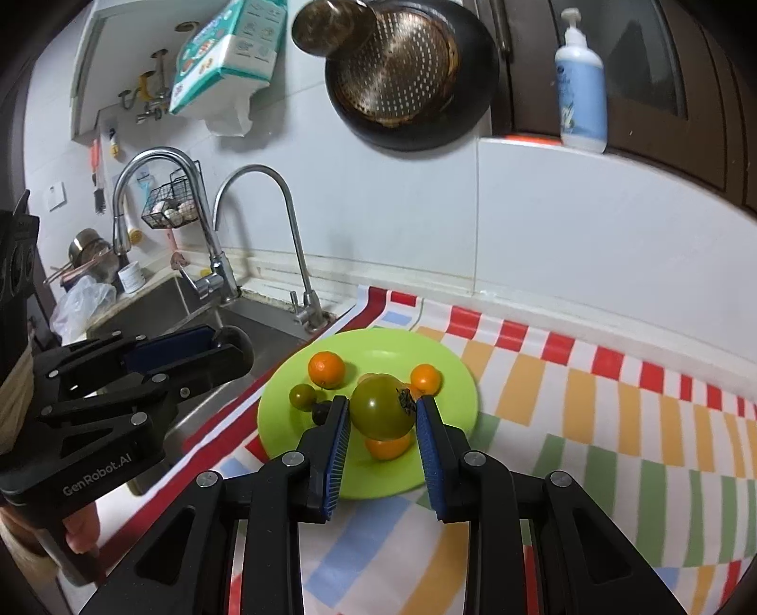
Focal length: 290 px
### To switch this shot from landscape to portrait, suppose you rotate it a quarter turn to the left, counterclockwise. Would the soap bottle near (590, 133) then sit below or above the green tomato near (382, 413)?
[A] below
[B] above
[B] above

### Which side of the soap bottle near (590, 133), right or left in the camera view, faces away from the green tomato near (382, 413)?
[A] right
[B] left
[A] right

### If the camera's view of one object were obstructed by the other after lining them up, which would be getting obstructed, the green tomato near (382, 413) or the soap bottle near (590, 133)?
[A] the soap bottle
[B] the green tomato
[A] the soap bottle

